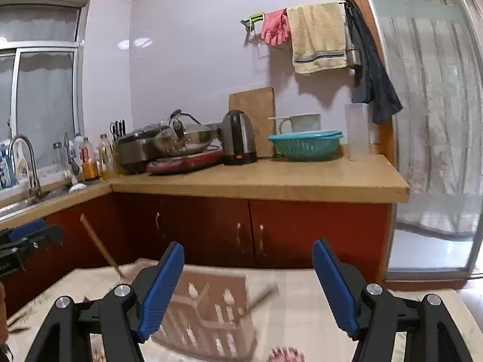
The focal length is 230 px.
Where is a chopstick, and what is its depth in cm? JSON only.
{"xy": [99, 244], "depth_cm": 25.9}
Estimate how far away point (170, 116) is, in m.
0.894
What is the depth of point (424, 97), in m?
0.860
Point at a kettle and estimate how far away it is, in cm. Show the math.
Pixel: (238, 134)
Edge pixels: (221, 138), (254, 135)
Size in pixels = √((254 − 221)² + (138 − 135)²) = 33 px
True size ≈ 14.0 cm
Depth = focal length × true size ÷ size in pixels = 230 × 14.0 ÷ 33 = 97.6 cm
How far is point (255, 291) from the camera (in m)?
0.453
